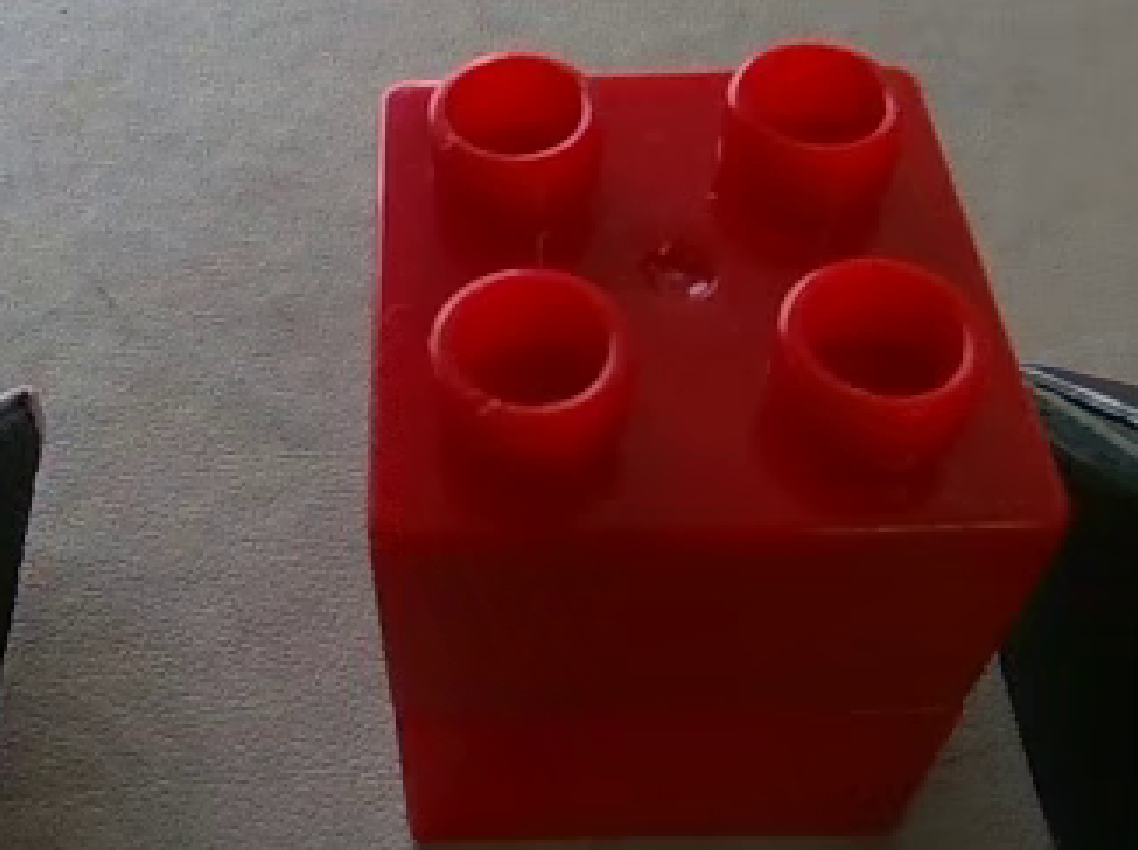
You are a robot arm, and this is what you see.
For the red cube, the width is 3.2 centimeters.
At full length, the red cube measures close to 4.6 centimeters.
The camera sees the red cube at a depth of 6.5 centimeters.
